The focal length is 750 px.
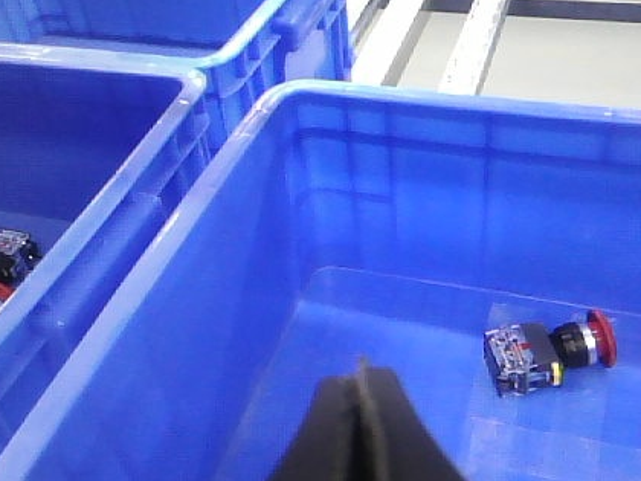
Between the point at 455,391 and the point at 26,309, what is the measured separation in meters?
0.27

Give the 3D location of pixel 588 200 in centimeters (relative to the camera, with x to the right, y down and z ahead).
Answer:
(16.7, -2.5, 46.3)

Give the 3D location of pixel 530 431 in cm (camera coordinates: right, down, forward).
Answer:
(13.1, 11.9, 46.8)

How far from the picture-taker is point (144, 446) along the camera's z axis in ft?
1.23

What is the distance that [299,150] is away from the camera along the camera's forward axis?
506 millimetres

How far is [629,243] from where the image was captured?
0.48m

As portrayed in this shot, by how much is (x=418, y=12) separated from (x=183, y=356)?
2.038 ft

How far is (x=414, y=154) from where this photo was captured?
0.48 m

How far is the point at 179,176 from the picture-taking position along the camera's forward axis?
0.48 m

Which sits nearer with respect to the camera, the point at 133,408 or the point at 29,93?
the point at 133,408

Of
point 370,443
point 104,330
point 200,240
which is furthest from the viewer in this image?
point 200,240

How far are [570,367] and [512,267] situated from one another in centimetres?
7.9

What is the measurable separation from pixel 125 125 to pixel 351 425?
19.46 inches

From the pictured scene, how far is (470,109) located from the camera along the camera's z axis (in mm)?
447

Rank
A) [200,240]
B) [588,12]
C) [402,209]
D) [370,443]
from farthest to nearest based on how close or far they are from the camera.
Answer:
1. [588,12]
2. [402,209]
3. [200,240]
4. [370,443]

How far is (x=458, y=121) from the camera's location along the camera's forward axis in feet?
1.50

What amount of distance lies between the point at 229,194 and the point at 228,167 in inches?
0.62

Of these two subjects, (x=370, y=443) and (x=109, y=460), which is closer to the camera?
(x=370, y=443)

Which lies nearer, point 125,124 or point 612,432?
point 612,432

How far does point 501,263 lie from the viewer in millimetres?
523

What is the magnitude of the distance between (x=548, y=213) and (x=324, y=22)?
318mm

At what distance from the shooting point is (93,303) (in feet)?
1.31

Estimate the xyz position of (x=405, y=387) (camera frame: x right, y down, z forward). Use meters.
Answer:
(0.056, 0.097, 0.499)
